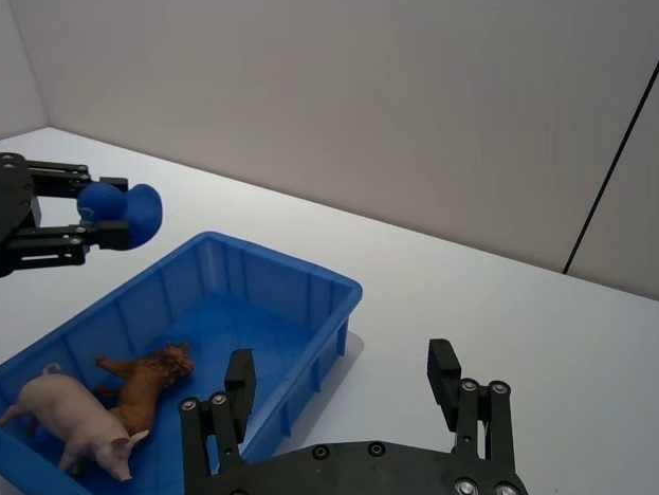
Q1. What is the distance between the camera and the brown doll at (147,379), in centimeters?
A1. 31.6 centimeters.

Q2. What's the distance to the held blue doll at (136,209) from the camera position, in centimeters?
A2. 27.1 centimeters.

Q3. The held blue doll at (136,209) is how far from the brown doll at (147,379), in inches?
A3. 5.3 inches.

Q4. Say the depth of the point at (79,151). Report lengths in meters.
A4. 0.724 meters.

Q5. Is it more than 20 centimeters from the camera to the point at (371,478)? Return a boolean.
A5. False

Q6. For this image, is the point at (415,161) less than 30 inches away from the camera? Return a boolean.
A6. True

